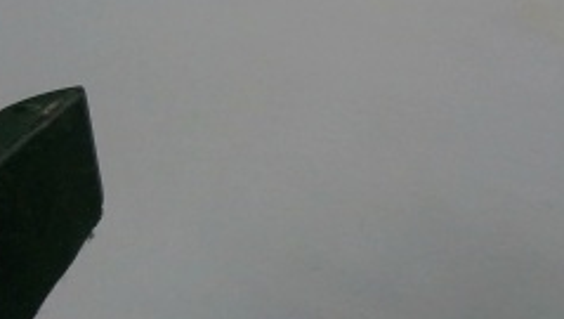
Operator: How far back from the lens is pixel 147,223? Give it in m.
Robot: 0.200 m.
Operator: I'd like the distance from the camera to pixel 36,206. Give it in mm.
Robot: 74 mm.
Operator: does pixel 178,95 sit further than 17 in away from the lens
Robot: No.
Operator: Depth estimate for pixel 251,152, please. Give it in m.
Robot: 0.219 m.
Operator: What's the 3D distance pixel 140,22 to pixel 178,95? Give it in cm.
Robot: 9.1 cm.
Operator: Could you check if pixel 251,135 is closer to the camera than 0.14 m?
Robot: No.
